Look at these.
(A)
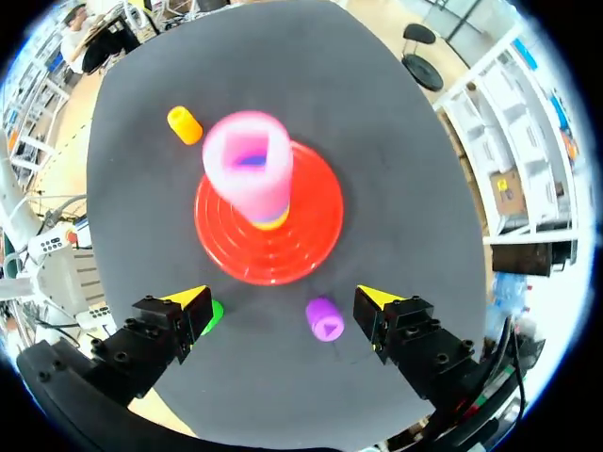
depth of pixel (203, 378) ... 0.204 m
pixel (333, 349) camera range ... 0.216 m
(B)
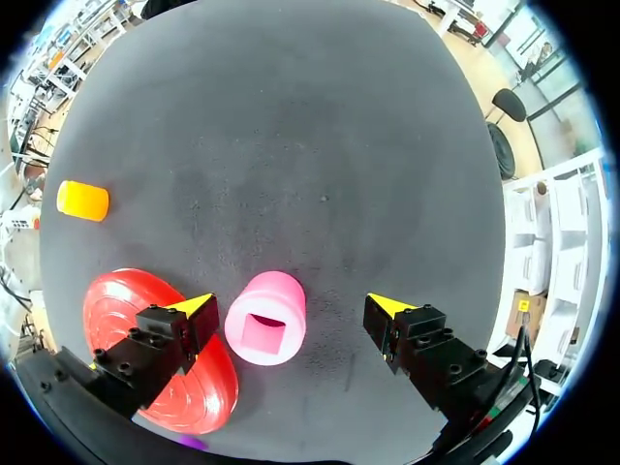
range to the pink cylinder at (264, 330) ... 0.076 m
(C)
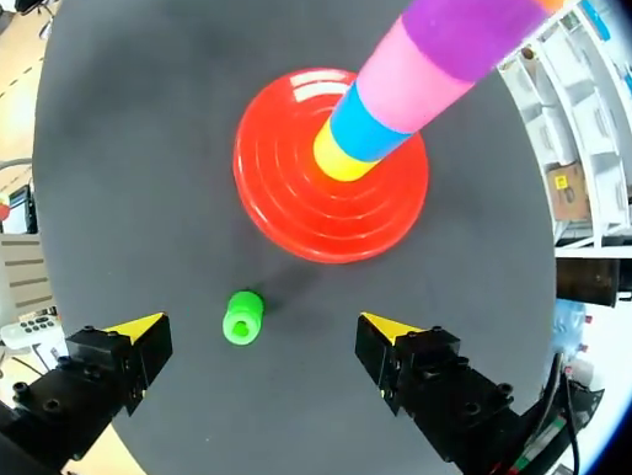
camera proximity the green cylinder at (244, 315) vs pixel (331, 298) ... The green cylinder at (244, 315)
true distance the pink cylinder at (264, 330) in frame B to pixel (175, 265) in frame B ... 0.092 m
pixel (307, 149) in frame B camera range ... 0.135 m
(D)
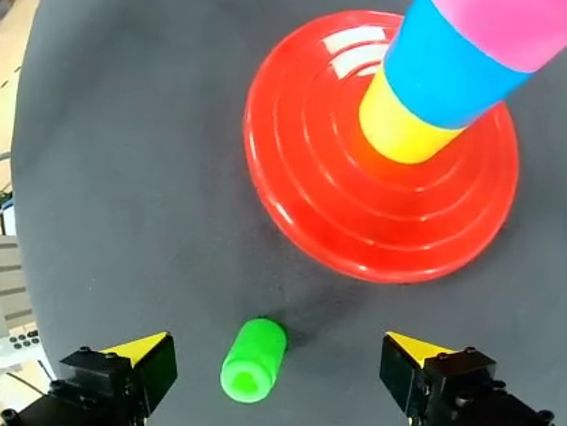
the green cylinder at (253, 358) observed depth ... 0.108 m
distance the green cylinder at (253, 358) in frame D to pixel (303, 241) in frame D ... 0.058 m
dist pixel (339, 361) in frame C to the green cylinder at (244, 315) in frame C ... 0.111 m
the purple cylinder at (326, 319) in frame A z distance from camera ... 0.175 m
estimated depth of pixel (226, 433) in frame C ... 0.193 m
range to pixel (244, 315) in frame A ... 0.218 m
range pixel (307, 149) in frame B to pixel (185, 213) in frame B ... 0.098 m
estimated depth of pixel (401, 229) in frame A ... 0.234 m
